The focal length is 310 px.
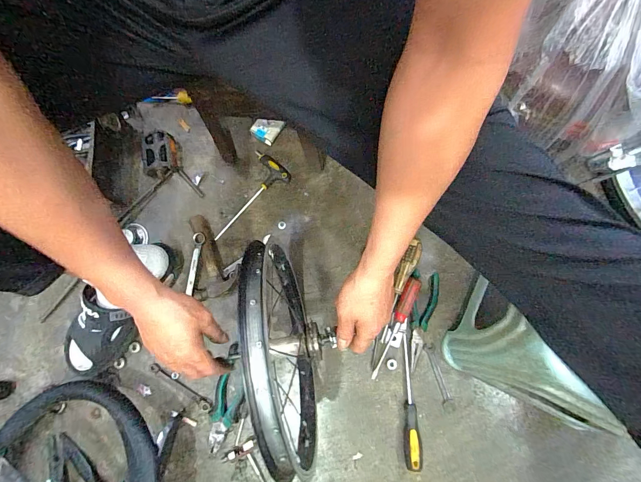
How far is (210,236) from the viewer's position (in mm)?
651

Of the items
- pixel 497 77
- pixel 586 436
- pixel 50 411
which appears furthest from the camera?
pixel 50 411

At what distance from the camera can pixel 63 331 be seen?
0.641 m

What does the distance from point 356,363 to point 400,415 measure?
0.376ft

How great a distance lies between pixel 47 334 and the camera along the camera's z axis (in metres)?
0.643

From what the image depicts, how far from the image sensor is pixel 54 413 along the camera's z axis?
23.41 inches

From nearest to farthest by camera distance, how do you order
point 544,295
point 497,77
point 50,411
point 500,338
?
point 497,77, point 544,295, point 500,338, point 50,411

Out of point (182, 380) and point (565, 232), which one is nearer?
point (565, 232)

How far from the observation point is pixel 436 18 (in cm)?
23.7

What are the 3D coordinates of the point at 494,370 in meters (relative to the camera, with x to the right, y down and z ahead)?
(0.260, 0.194, 0.468)

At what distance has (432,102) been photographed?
26.4 centimetres

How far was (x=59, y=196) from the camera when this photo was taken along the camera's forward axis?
0.269m

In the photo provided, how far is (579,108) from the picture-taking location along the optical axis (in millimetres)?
403

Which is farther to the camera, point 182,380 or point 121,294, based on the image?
point 182,380

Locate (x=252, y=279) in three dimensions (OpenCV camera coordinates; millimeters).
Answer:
(-76, 44, 354)

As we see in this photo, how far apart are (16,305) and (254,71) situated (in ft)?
2.370

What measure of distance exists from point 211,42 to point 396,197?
0.863 feet

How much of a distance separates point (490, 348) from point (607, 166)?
32.1cm

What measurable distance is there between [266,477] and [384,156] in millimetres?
575

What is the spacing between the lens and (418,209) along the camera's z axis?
1.081 feet

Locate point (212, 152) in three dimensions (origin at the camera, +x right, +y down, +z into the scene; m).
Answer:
(-0.244, -0.200, 0.710)

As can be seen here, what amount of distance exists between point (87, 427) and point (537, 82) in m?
0.920
